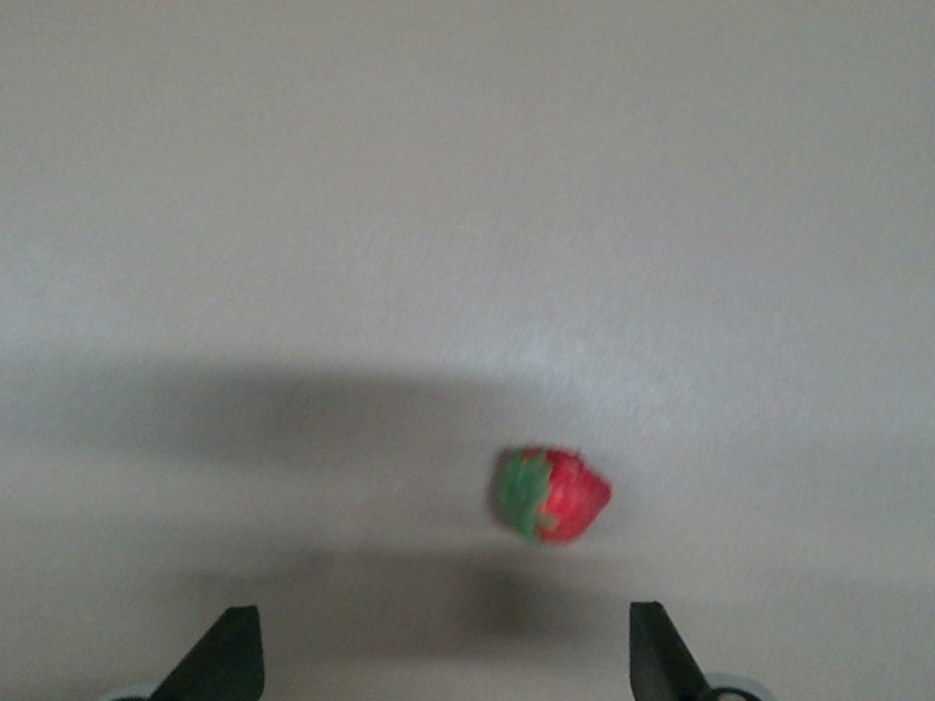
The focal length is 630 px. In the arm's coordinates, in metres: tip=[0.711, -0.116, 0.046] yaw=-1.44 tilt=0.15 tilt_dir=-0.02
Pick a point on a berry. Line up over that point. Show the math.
Berry: pixel (550, 494)
Where the gripper would land: (452, 572)
Error right in the image ≈ 0.030 m
Error up in the image ≈ 0.029 m
Image right, in the arm's axes = (cos(yaw), sin(yaw)) = (cos(-1.44), sin(-1.44)) = (0.130, -0.991)
Image up, in the arm's axes = (-sin(yaw), cos(yaw)) = (0.991, 0.130)
Move = error right × image right + error up × image up = 0.030 × (0.130, -0.991) + 0.029 × (0.991, 0.130) = (0.033, -0.026) m
Goal = tip + move = (0.711, -0.116) + (0.033, -0.026) = (0.744, -0.142) m
Length of the move = √(0.033² + (-0.026)²) = 0.042 m
Lined up before moving (within 0.02 m)? 0.042 ≥ 0.02, so no
